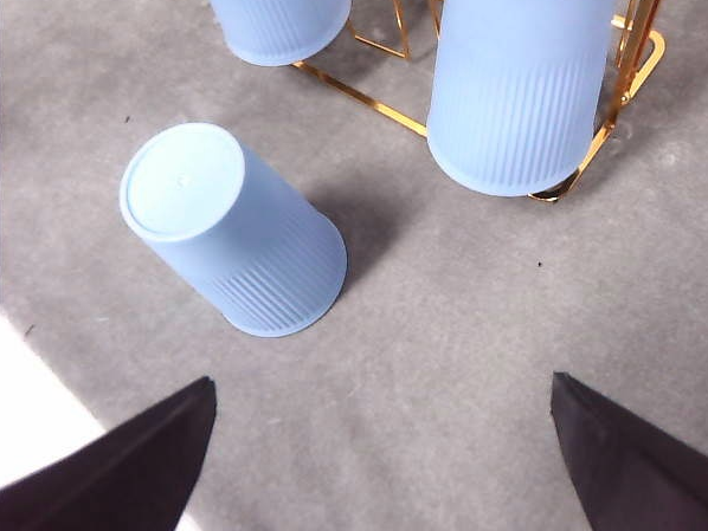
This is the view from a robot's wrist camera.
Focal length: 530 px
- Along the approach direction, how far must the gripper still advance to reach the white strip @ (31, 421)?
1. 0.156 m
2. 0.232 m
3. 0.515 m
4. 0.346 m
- 1. 0.156 m
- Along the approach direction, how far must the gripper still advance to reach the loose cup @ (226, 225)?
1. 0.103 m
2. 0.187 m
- 1. 0.103 m
